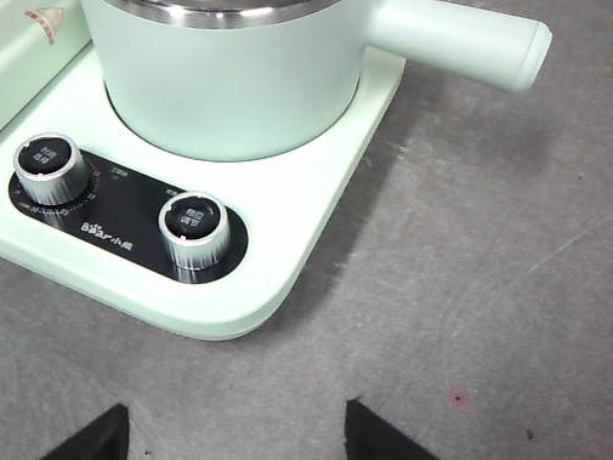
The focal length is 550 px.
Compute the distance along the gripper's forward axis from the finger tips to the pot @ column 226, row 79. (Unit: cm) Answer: approximately 17.0cm
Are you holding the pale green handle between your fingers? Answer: No, the handle is not in your grip.
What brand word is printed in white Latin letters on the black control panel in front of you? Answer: Bear
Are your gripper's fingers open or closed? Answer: Open
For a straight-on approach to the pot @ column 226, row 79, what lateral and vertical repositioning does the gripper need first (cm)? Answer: 0.4cm to the left, 7.1cm up
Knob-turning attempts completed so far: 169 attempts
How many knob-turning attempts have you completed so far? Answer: 169 attempts
